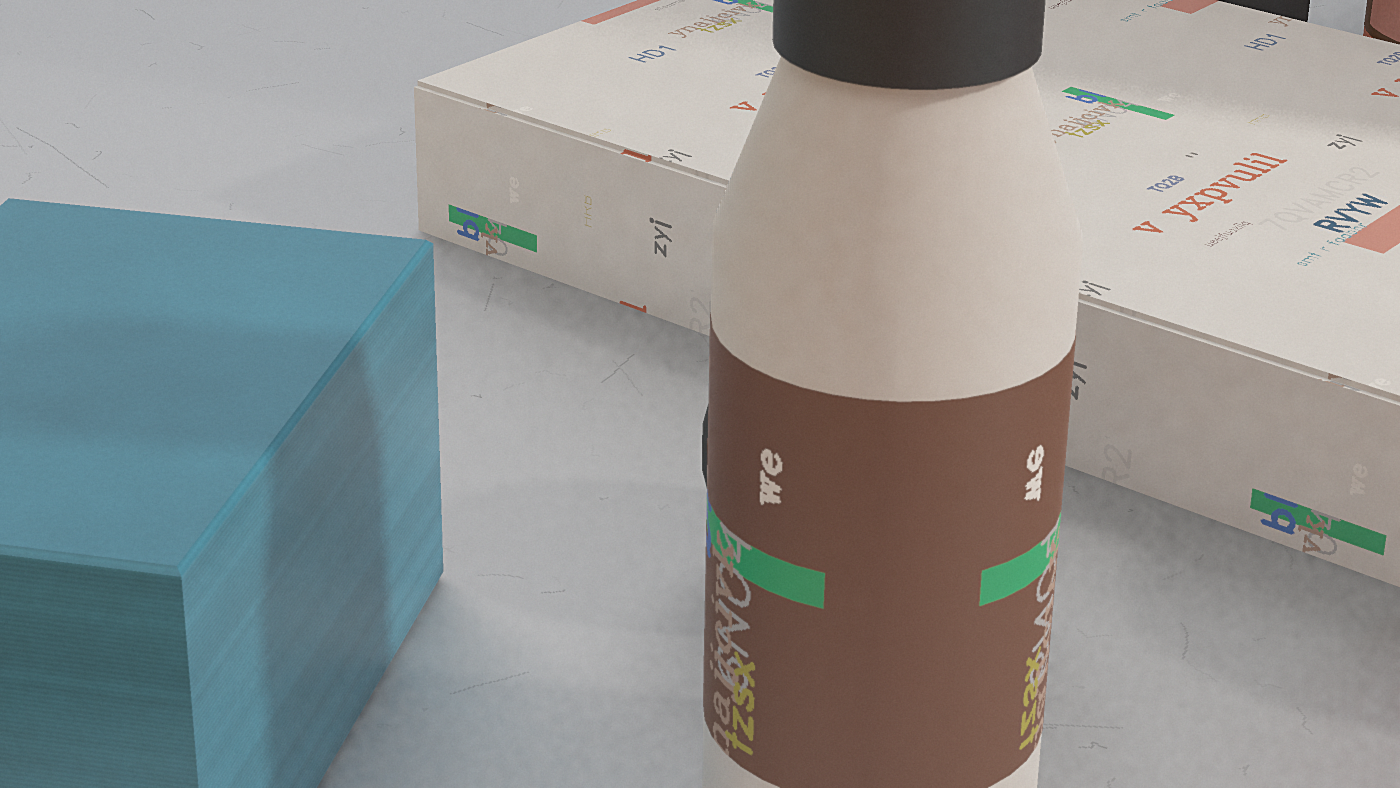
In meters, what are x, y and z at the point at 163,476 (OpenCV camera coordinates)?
(-0.062, 0.009, 0.314)

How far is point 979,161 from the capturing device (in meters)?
0.295

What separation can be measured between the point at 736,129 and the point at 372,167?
9.4cm

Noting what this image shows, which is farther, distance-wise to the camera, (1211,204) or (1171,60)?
(1171,60)

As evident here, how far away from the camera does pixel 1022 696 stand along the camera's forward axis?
32.7 centimetres

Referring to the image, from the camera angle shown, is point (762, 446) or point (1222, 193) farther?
point (1222, 193)

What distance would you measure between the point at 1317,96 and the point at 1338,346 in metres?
0.109

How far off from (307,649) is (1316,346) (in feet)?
0.525

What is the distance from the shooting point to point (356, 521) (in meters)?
0.356

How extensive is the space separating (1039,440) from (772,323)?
0.034 m

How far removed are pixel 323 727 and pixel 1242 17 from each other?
0.273 m

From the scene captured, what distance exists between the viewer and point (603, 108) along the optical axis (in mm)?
491

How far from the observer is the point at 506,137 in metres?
0.492

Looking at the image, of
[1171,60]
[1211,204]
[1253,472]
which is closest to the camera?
[1253,472]

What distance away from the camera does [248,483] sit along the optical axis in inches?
12.36

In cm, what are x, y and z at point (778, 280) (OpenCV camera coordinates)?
(0.9, -1.2, 30.0)

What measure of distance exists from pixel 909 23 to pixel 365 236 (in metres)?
0.114

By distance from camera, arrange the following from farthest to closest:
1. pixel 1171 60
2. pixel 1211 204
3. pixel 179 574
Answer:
pixel 1171 60
pixel 1211 204
pixel 179 574

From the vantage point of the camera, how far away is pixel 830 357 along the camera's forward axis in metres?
0.300

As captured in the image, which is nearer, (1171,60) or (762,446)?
(762,446)

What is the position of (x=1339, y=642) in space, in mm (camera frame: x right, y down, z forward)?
(91, 35, 388)

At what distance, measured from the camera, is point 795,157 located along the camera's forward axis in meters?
0.299

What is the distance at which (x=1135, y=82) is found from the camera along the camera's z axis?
50.8 centimetres
